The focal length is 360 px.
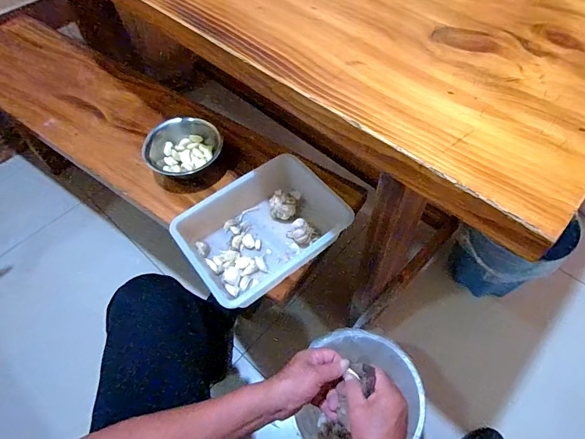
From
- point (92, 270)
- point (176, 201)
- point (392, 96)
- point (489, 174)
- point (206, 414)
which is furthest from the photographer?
point (92, 270)

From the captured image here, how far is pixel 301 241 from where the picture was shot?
646mm

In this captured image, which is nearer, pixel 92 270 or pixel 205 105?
pixel 205 105

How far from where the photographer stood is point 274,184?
28.10 inches

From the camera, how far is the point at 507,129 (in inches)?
13.73

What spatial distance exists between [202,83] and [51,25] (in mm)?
786

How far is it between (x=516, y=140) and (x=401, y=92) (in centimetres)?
12.6

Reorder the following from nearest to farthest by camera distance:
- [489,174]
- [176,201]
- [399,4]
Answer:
[489,174]
[399,4]
[176,201]

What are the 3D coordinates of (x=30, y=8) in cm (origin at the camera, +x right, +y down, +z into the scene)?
(-86.3, -70.0, 123.6)

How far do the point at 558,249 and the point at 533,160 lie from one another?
1.997 feet

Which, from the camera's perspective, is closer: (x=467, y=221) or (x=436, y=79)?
(x=467, y=221)

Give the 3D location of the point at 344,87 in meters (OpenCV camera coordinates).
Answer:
(0.059, -0.148, 0.399)

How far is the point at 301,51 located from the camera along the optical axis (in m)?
0.446

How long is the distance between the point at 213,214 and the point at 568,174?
0.544 m

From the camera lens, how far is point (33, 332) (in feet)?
3.773

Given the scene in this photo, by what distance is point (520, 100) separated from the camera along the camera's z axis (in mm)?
371

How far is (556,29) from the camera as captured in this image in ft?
1.448

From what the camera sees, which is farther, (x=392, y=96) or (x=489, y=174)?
(x=392, y=96)

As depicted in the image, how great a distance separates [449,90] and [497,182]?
0.128 metres

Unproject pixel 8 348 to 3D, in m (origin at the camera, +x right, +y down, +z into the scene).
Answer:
(-0.843, 0.384, 1.111)

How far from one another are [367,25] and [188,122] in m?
0.445

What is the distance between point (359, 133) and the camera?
0.366 m

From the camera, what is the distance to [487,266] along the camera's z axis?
0.874m
